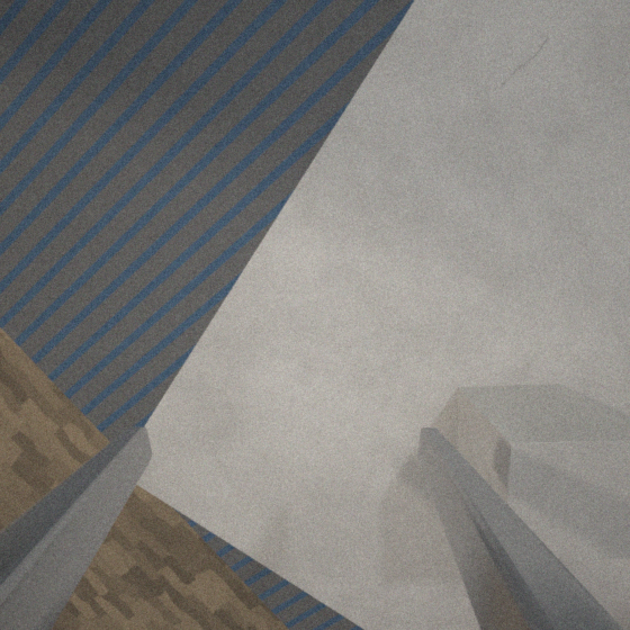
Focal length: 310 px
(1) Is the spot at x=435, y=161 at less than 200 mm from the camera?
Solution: yes
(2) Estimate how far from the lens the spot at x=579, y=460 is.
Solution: The photo places the spot at x=579, y=460 at a depth of 112 mm.
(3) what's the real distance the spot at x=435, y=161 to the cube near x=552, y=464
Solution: A string stretched from the spot at x=435, y=161 to the cube near x=552, y=464 would measure 129 mm.
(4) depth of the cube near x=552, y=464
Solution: The cube near x=552, y=464 appears at a camera distance of 113 mm.
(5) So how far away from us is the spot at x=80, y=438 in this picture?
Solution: The spot at x=80, y=438 appears at a camera distance of 961 mm.
